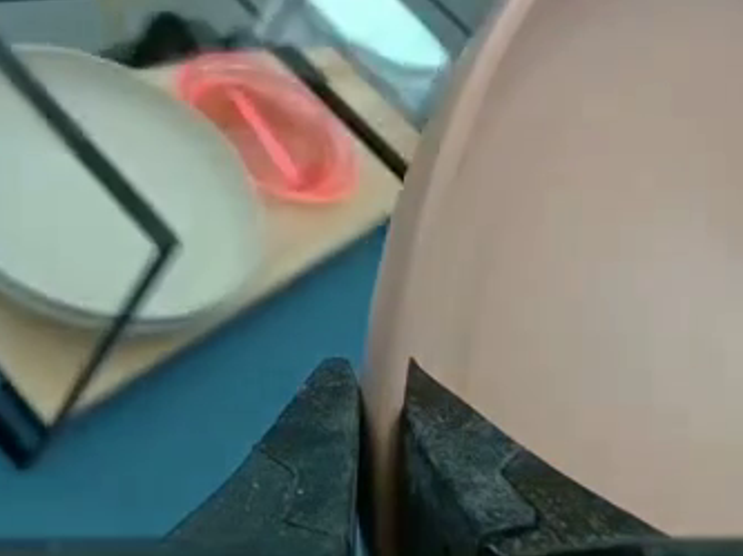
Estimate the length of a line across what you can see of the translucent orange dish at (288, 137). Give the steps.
Real size ≈ 15.9 cm
Edges: (200, 56), (342, 198)
Size in pixels = √((342 − 200)² + (198 − 56)²) = 201 px
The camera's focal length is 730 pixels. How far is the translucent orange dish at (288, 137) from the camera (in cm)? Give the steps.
Depth = focal length × real size ÷ size in pixels = 730 × 15.9 ÷ 201 = 57.7 cm
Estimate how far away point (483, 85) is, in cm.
9.4
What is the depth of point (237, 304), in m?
0.445
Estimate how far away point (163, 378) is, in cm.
43.8
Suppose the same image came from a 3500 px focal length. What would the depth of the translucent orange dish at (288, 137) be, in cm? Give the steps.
Depth = focal length × real size ÷ size in pixels = 3500 × 15.9 ÷ 201 = 276.9 cm
